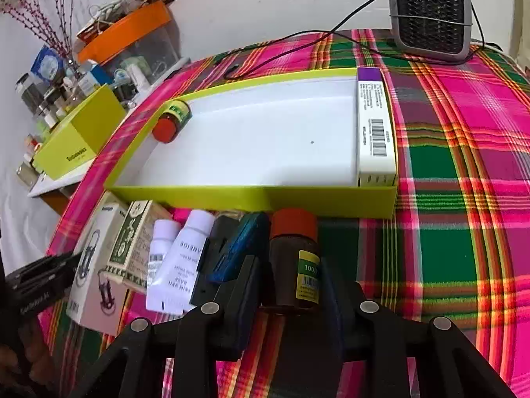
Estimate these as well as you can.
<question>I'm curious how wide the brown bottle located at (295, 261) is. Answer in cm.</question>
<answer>2 centimeters</answer>
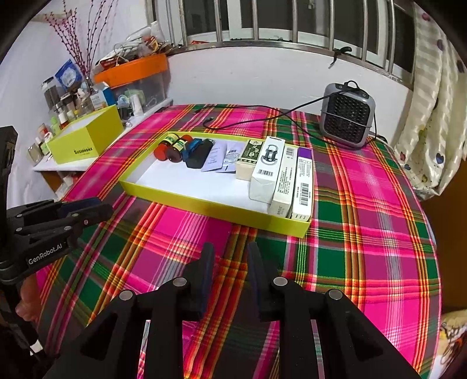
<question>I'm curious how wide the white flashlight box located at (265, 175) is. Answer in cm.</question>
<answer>3 centimeters</answer>
